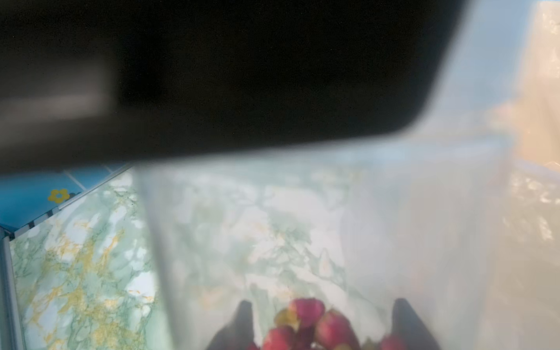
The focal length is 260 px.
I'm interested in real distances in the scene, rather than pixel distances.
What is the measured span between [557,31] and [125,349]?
541mm

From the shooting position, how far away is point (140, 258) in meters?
0.430

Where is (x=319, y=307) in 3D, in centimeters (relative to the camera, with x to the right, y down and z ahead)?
(3.4, 10.1, 21.7)

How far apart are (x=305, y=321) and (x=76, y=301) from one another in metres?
0.339

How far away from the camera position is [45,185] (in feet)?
1.878

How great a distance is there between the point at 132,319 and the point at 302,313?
255 mm

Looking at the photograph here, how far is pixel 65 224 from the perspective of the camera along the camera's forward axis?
0.505m

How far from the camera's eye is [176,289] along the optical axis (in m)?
0.275

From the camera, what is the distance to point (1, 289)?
0.444 metres

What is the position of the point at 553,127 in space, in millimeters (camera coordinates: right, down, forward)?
(257, -42, 214)

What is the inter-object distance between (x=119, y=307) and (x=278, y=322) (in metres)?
0.288

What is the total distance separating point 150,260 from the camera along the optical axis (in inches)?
16.67

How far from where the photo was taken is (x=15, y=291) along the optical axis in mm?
441

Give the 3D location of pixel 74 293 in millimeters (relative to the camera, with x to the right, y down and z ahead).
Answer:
(-284, 154, 415)

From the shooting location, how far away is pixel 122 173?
0.563m

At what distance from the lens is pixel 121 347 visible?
1.163ft
